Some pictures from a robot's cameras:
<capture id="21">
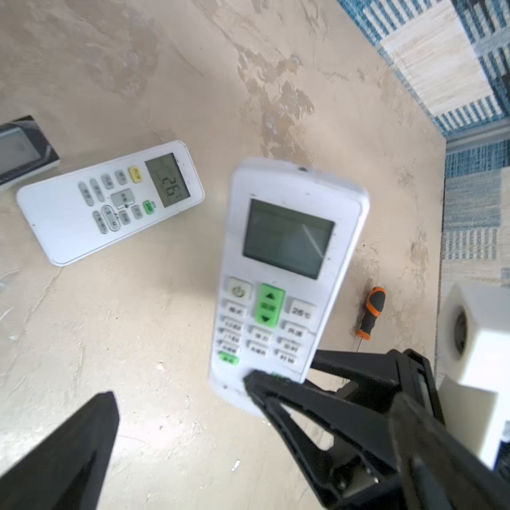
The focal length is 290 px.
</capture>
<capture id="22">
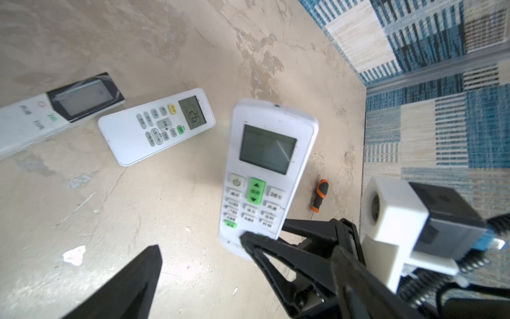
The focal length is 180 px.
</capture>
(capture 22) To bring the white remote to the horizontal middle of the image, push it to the right.
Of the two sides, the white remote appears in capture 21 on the left.
